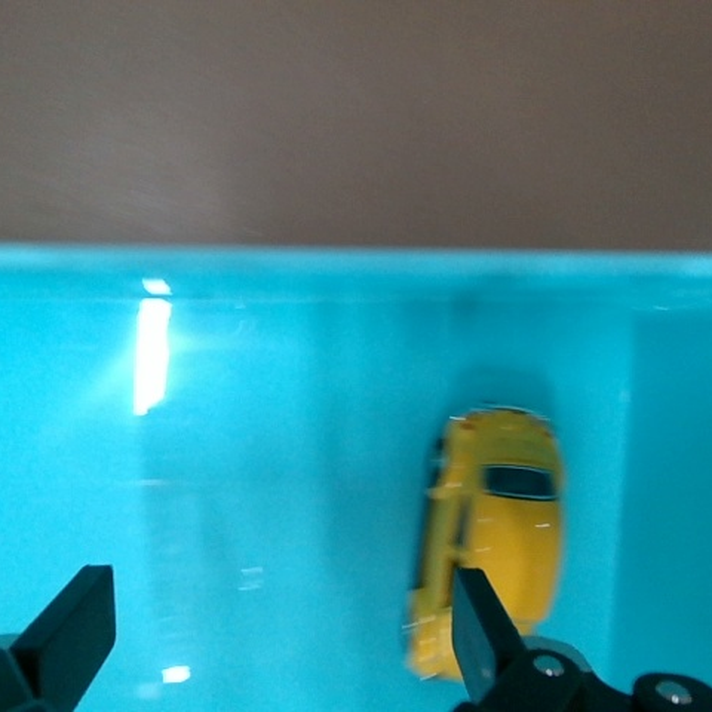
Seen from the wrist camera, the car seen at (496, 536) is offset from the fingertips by 0.068 meters right.
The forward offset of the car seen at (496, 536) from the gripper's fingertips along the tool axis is 0.026 meters.
